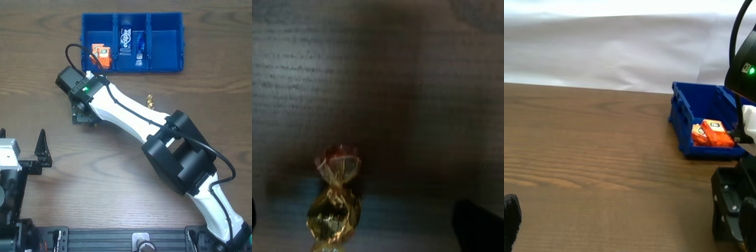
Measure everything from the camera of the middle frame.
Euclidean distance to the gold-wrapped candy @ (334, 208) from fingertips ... 1.2 cm.
